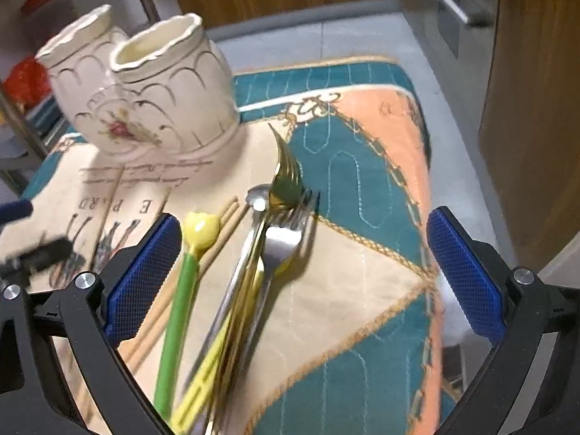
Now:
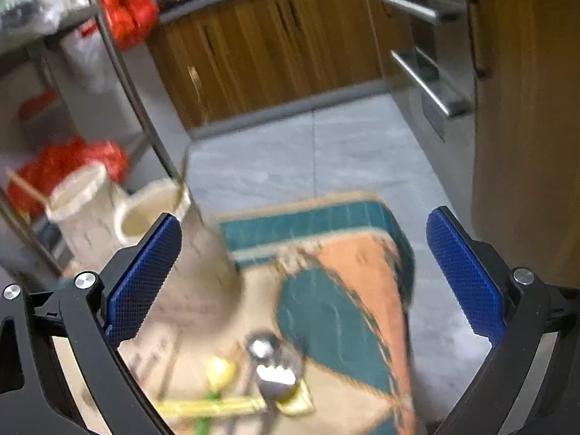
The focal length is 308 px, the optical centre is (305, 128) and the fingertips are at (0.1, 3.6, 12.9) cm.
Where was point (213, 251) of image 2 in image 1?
[218, 88]
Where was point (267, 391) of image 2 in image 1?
[269, 252]
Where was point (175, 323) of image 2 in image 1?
[163, 180]
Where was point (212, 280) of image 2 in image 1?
[213, 122]
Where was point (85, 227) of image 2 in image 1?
[75, 60]
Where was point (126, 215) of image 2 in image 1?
[123, 49]
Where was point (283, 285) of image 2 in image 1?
[293, 133]
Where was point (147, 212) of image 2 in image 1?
[147, 49]
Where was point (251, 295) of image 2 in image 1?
[256, 146]
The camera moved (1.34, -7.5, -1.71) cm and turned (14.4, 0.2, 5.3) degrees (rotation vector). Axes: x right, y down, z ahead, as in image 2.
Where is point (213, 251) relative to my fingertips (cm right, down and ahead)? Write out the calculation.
In image 1: (218, 88)
Lens distortion: too large to triangulate
Estimated depth ~ 23.8 cm
Right of the camera ~ -7.8 cm
Down from the camera ~ 10.4 cm
Offset = (right, down, depth) - fingertips = (-7.8, 10.4, 23.8) - (0.1, 3.6, 12.9) = (-7.9, 6.8, 10.9) cm
Between the fingers? no
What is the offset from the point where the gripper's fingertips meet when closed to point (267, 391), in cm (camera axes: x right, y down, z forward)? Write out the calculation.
In image 1: (269, 252)
Lens distortion: too large to triangulate
Estimated depth ~ 15.2 cm
Right of the camera ~ -2.6 cm
Down from the camera ~ 18.0 cm
Offset = (right, down, depth) - fingertips = (-2.6, 18.0, 15.2) - (0.1, 3.6, 12.9) = (-2.7, 14.4, 2.3) cm
Between the fingers? no
